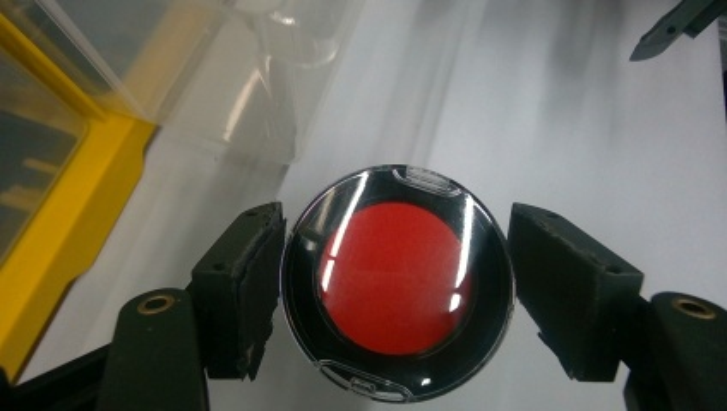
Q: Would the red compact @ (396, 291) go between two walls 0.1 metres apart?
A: yes
